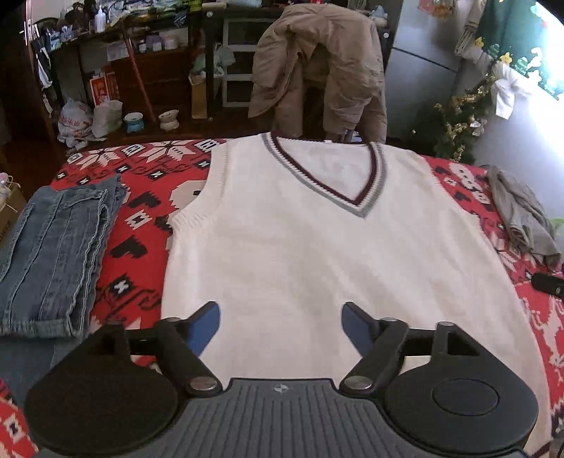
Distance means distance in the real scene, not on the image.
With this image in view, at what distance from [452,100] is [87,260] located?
168.8cm

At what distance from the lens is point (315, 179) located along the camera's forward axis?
344 millimetres

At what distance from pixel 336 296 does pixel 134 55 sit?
1.655m

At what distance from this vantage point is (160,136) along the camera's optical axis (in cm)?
132.6

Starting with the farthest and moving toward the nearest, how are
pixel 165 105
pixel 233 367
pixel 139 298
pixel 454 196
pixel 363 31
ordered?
pixel 165 105, pixel 363 31, pixel 454 196, pixel 139 298, pixel 233 367

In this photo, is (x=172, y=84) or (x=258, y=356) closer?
(x=258, y=356)

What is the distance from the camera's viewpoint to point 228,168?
13.13 inches

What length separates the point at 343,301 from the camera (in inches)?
9.03

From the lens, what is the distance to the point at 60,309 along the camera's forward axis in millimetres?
156

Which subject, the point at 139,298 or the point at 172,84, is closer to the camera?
the point at 139,298

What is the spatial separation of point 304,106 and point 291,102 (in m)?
0.114

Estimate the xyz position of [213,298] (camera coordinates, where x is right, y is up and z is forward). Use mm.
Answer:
(-60, -46, 219)

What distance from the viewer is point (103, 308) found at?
20.1cm

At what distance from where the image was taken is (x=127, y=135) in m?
1.336

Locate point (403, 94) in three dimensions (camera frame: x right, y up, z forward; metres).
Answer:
(0.721, 0.901, 1.250)

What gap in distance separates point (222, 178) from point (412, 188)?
0.909ft

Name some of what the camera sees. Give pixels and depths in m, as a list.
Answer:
- white V-neck knit vest (317, 247): 0.266 m

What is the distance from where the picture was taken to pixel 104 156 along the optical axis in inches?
13.65
